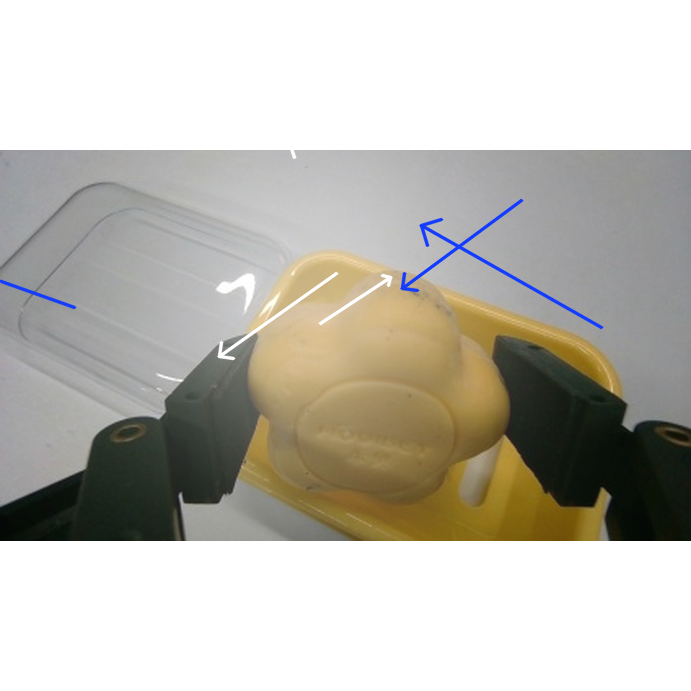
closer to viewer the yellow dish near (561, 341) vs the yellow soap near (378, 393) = yellow soap
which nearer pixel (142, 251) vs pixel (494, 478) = pixel (494, 478)
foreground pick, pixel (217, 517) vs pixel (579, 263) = pixel (217, 517)
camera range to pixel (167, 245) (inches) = 7.7
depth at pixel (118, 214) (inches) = 8.1
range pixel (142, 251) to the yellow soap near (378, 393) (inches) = 7.1
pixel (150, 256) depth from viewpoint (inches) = 7.6
